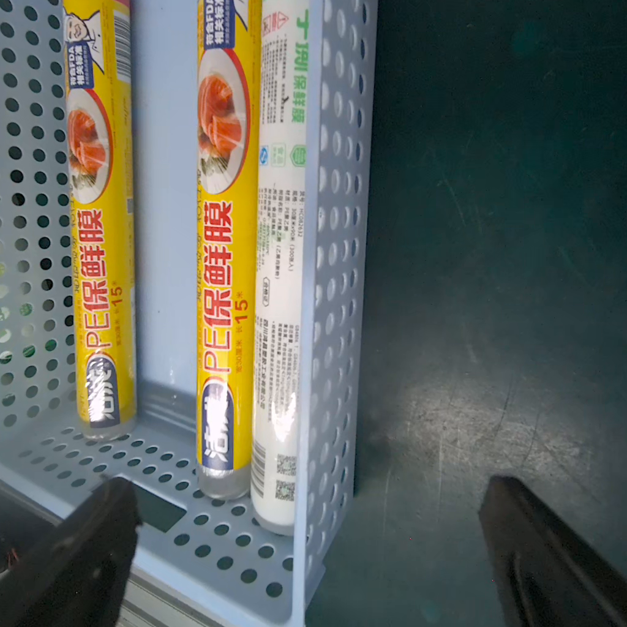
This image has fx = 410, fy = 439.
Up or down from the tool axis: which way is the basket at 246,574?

Down.

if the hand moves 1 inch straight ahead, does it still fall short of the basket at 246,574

Yes.

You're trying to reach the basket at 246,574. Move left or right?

Left.

